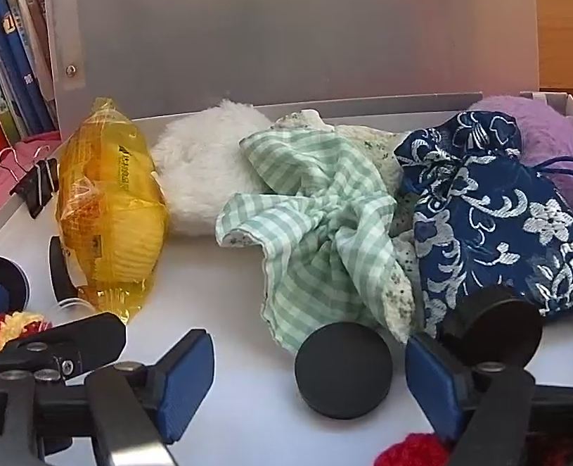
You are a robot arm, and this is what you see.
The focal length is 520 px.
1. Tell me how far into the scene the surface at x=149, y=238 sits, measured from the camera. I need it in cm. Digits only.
22.5
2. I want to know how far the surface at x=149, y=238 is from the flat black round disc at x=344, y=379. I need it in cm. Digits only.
10.7
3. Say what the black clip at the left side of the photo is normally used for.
It looks like a binder clip, which is normally used for holding sheets of paper together.
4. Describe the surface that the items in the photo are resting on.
The items are resting on a smooth, white or pale grey surface with a raised grey panel behind it.
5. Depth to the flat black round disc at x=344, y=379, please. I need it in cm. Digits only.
17.0
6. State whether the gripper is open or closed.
The gripper is open, with a wide gap between its two fingers.
